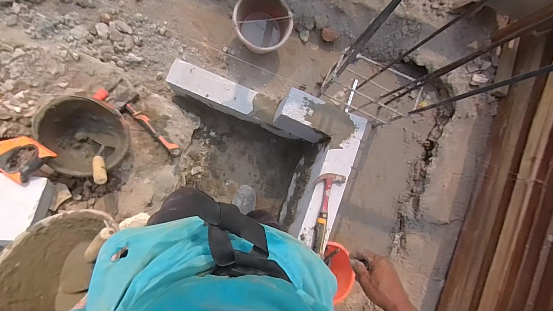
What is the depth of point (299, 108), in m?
0.94
